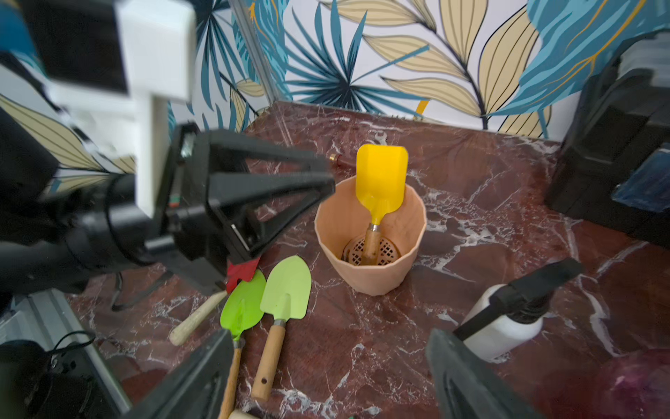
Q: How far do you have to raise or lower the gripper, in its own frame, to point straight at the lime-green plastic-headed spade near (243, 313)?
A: 20.8 cm down
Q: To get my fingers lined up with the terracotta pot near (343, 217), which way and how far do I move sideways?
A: 2.0 cm to the right
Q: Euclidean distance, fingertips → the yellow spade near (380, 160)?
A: 25.1 cm
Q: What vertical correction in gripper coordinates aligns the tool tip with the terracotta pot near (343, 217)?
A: 9.5 cm down
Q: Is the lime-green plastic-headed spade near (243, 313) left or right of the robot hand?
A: left
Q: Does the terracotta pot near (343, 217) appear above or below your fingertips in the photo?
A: above
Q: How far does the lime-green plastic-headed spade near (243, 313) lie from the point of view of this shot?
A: 35.8 cm
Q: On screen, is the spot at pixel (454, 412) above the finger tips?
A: no
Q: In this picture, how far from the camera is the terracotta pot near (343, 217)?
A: 37.5 cm
